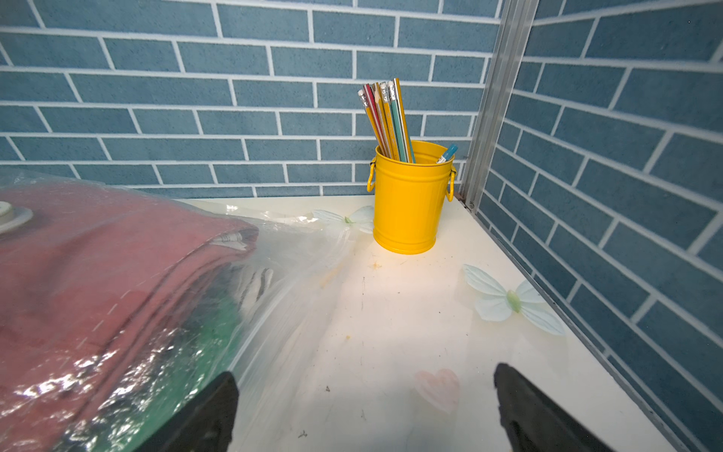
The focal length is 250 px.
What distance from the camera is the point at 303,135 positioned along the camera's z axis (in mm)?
429

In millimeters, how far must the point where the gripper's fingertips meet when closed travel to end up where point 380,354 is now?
147

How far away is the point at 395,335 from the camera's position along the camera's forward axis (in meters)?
0.247

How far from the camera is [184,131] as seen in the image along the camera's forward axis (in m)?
0.415

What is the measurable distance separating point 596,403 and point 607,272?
0.497ft

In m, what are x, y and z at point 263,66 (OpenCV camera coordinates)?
(-0.147, -0.229, 0.376)

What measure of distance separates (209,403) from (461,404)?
192 millimetres

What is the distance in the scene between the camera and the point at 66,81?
14.59 inches

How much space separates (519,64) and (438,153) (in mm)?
212

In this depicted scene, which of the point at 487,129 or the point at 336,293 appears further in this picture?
the point at 487,129

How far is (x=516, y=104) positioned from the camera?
0.412 m

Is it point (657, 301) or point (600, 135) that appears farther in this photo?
point (600, 135)

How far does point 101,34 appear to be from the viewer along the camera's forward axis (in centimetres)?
34.5

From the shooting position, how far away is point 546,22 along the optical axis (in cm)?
34.7

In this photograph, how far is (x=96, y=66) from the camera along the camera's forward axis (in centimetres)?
36.3

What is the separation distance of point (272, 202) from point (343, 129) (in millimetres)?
171

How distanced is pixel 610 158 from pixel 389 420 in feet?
1.115

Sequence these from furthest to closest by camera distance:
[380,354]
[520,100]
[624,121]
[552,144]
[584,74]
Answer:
[520,100] → [552,144] → [584,74] → [624,121] → [380,354]

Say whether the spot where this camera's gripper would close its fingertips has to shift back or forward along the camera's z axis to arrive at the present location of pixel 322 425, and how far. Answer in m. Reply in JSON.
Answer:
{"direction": "forward", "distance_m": 0.089}

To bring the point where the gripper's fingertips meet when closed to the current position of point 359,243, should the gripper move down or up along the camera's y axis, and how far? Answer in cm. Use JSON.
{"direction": "up", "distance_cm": 3.5}

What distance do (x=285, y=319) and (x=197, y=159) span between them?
0.342 m

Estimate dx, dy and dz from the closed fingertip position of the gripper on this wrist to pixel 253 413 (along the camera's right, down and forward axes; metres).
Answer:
(-0.082, 0.075, 0.093)

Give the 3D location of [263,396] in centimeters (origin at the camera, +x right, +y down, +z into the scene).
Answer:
(-7.8, 11.9, 19.8)

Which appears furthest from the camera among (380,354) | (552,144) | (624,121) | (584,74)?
(552,144)

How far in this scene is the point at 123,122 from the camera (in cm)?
40.2

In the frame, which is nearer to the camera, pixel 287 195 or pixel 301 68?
pixel 301 68

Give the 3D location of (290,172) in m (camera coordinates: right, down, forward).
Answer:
(-0.132, -0.100, 0.460)
